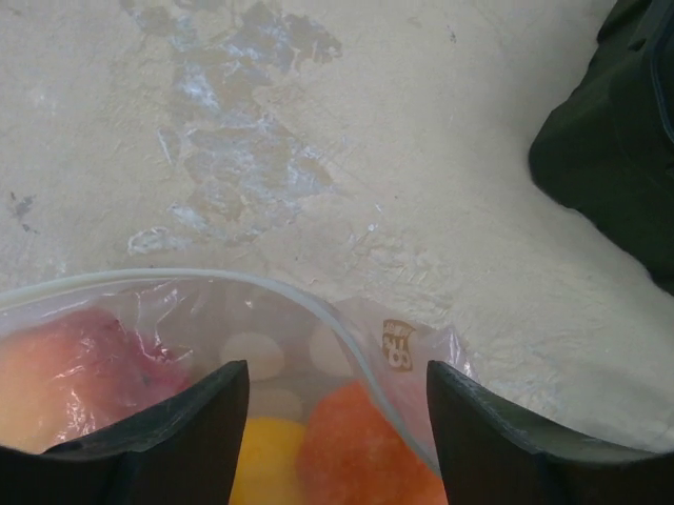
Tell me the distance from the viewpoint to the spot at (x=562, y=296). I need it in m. The spot at (x=562, y=296) sits about 0.298 metres away.
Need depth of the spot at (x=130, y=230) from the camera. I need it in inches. About 9.4 inches.
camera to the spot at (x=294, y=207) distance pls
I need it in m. About 0.261 metres from the camera.
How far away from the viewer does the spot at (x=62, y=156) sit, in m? 0.235 metres, roughly.
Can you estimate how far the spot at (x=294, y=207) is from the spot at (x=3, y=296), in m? Approximately 0.150 metres.
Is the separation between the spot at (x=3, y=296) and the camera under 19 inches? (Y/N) Y
